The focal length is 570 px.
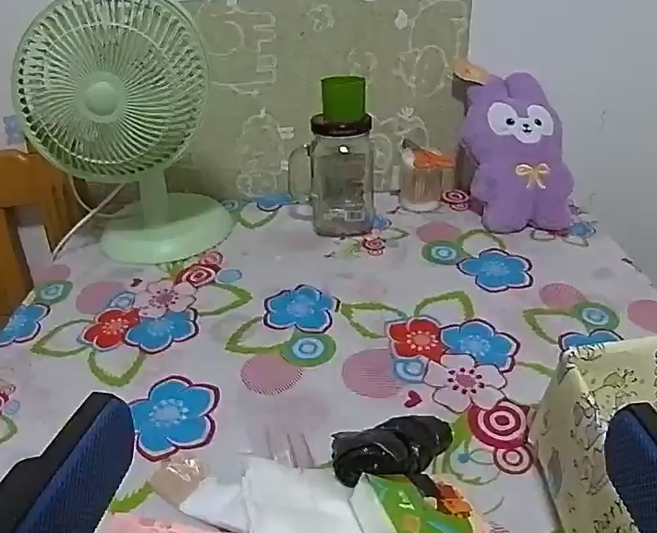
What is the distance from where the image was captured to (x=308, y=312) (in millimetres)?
555

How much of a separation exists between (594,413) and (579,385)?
24 millimetres

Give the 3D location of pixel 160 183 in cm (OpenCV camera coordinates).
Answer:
(-20.8, -10.0, 67.7)

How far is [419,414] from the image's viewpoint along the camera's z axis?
16.73 inches

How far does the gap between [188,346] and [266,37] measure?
1.396ft

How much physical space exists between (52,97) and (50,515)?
536mm

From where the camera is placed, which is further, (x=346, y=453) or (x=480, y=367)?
(x=480, y=367)

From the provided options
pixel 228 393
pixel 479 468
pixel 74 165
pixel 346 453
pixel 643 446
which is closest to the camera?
pixel 643 446

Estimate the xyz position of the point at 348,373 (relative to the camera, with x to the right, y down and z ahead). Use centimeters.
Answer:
(1.7, 9.0, 47.4)

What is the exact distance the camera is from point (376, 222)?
72.2cm

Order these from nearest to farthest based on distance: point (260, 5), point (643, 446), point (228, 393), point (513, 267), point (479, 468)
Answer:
1. point (643, 446)
2. point (479, 468)
3. point (228, 393)
4. point (513, 267)
5. point (260, 5)

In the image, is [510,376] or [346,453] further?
[510,376]

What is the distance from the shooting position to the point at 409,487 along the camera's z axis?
31.8 centimetres

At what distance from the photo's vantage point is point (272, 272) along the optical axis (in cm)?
62.3

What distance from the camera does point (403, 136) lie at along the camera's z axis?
0.781 m

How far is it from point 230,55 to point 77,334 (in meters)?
0.415

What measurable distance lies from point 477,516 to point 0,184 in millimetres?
771

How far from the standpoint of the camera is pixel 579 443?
28.7cm

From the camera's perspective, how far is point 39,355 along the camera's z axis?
0.499 meters

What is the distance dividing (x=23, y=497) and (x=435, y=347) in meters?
0.447

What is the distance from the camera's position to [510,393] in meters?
0.437

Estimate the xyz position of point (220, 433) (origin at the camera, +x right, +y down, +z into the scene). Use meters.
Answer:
(-0.083, 0.127, 0.415)

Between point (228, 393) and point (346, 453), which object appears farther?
point (228, 393)
